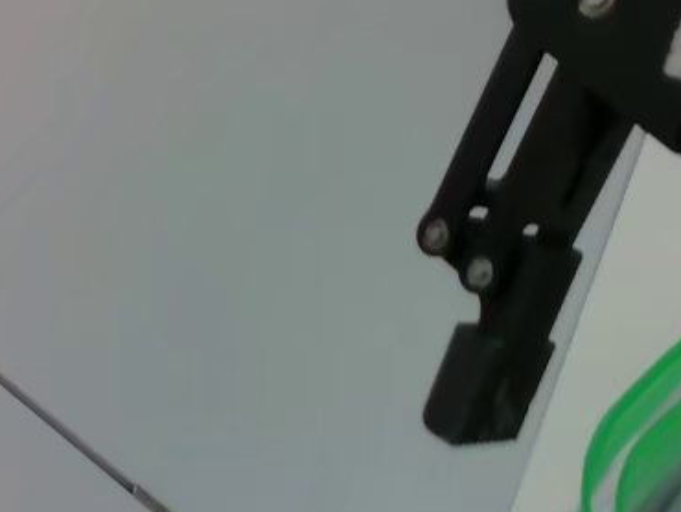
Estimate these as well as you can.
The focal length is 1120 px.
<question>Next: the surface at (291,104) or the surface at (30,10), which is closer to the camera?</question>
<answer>the surface at (30,10)</answer>
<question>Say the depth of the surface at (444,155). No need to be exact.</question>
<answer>53 cm</answer>
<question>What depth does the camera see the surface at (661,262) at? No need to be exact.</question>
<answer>56 cm</answer>
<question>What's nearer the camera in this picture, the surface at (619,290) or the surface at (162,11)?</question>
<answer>the surface at (162,11)</answer>
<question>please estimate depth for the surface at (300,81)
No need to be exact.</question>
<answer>49 cm</answer>
